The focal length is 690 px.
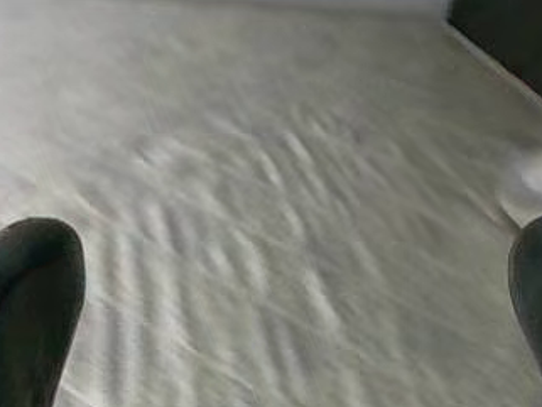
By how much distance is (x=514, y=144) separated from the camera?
107.3 centimetres

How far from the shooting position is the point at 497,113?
1.160 metres

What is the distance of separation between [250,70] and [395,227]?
453mm

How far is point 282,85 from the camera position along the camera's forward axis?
1.123 m

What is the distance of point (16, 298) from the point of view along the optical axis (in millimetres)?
75

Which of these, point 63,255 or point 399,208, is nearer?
point 63,255

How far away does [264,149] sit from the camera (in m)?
0.928

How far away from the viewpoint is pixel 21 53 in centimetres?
106.4

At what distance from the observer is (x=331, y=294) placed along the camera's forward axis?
693mm

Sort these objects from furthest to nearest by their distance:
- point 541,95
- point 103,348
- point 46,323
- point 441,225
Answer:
point 541,95 > point 441,225 > point 103,348 > point 46,323

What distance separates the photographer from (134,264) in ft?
2.235

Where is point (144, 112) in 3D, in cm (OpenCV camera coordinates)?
(-17.8, -12.8, 96.3)

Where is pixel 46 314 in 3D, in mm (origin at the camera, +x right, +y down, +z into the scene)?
(-29, 14, 87)

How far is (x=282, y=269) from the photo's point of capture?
71.5 centimetres

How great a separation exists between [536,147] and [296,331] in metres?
0.617

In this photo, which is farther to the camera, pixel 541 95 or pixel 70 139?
pixel 541 95

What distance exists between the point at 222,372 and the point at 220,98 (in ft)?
1.809

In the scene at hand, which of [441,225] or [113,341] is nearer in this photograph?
[113,341]

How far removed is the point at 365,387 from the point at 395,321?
10.1cm

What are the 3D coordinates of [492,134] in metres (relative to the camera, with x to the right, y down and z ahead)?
(0.348, -0.109, 1.091)

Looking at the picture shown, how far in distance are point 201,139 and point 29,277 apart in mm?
850

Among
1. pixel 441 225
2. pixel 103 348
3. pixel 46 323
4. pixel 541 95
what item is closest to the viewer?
pixel 46 323

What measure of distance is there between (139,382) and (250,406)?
93 millimetres
